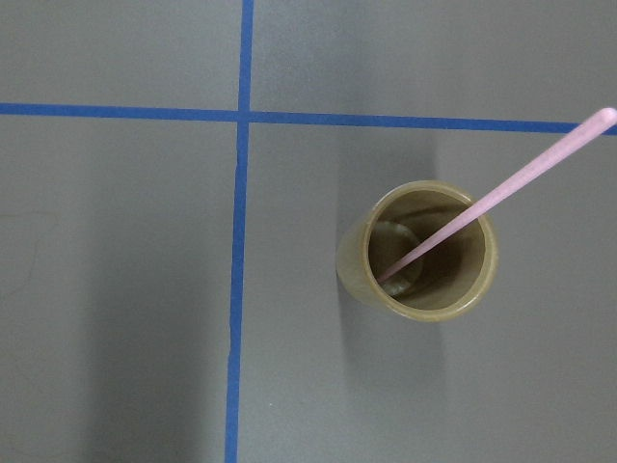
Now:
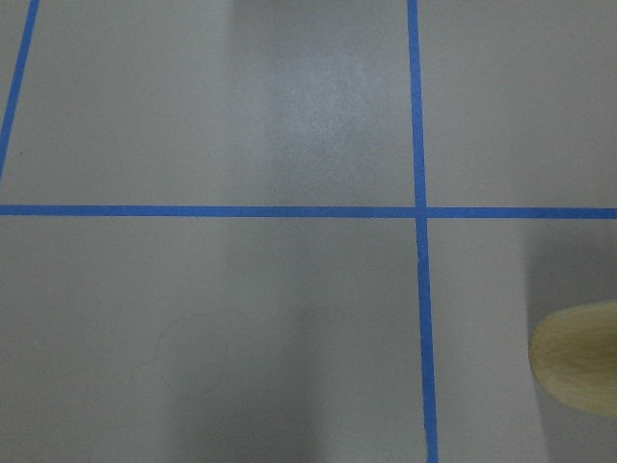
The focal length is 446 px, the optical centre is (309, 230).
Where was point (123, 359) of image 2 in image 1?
out of view
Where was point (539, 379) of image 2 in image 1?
[340, 280]
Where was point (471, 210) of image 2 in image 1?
[294, 116]
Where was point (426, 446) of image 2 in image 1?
[230, 341]
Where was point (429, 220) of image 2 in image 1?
[251, 124]
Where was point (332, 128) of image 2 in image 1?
[155, 23]
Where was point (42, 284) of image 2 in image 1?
out of view
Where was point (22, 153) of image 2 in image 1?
out of view
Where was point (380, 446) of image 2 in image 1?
[185, 342]
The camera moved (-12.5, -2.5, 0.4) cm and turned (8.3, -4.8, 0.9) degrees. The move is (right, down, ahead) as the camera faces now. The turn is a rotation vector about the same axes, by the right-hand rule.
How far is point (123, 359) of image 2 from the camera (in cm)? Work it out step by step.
In image 1: out of view, so can't triangulate
Depth ≈ 37.3 cm
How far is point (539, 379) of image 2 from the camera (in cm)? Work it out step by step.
In image 1: (340, 280)
Lens distortion: small
Corrected for the turn = (340, 280) rotated by (-8.3, 4.8, -0.9) degrees = (381, 347)
Shift in x = 381 - 539 = -158 px
Pixels from centre = 381 - 309 = 72 px
Depth = (focal length * move right - pixels from centre * move ahead) / shift = (446 * (-12.5) - 72 * 0.4) / (-158) = (-5575 - 28.8) / (-158) = -5603.8 / (-158) = 35.5 cm
